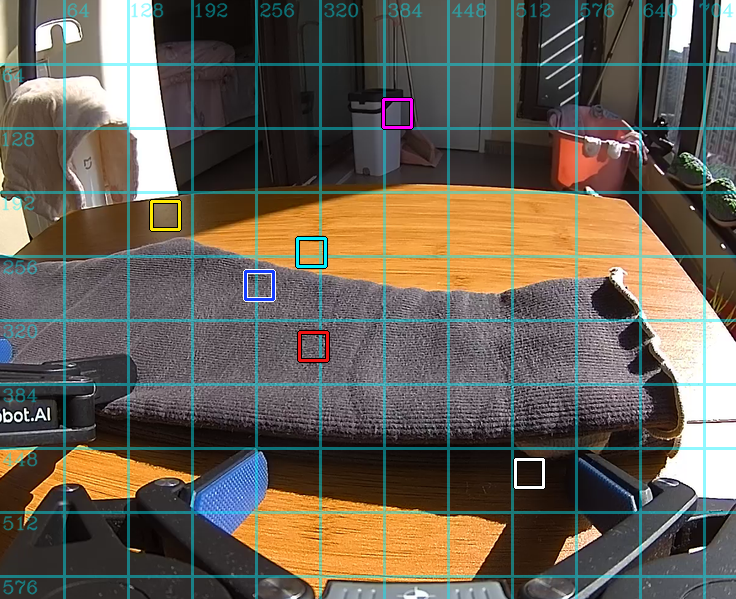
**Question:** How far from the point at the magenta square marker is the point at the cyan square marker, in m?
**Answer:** 1.895 meters.

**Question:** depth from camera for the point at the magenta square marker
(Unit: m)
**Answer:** 1.993 meters.

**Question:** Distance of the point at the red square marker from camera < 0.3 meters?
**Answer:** Yes.

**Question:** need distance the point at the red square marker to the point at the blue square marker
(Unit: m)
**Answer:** 0.059 meters.

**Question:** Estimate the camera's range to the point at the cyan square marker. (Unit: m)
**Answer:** 0.296 meters.

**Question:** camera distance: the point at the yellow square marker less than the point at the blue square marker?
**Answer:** No.

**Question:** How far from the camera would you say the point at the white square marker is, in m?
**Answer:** 0.144 meters.

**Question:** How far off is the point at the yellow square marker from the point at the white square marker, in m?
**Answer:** 0.369 meters.

